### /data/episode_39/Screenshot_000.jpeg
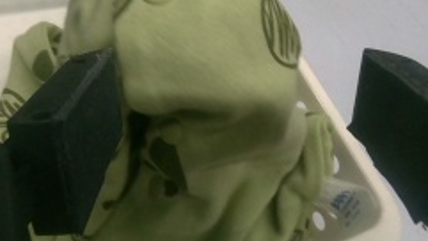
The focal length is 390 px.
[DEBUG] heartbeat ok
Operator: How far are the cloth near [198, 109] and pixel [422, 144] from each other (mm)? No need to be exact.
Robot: 58 millimeters.
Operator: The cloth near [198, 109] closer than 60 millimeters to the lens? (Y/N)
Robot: N.
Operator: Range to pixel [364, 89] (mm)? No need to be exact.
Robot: 100 millimeters.
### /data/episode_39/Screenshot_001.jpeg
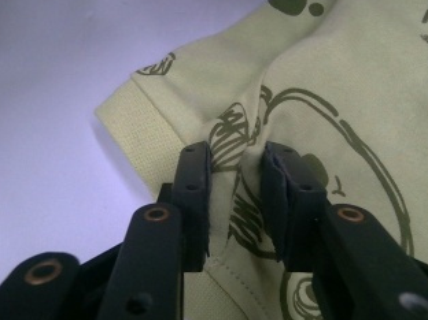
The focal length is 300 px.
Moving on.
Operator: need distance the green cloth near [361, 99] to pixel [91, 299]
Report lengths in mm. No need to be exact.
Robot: 132 millimeters.
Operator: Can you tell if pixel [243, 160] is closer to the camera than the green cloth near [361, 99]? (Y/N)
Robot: Y.
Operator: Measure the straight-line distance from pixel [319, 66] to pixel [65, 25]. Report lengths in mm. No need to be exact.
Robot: 127 millimeters.
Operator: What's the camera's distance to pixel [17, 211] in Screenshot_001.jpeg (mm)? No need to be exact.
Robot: 124 millimeters.
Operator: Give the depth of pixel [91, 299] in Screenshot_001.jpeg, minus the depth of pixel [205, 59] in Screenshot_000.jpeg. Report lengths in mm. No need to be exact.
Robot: -45 millimeters.
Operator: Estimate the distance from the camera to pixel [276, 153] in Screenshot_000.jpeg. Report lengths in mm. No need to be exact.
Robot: 139 millimeters.
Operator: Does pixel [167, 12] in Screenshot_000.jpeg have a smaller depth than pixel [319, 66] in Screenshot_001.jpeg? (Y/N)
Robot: Y.
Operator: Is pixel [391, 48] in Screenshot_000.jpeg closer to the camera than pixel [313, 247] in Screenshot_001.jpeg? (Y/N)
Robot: N.
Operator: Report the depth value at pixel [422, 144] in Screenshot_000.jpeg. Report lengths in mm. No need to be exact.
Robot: 82 millimeters.
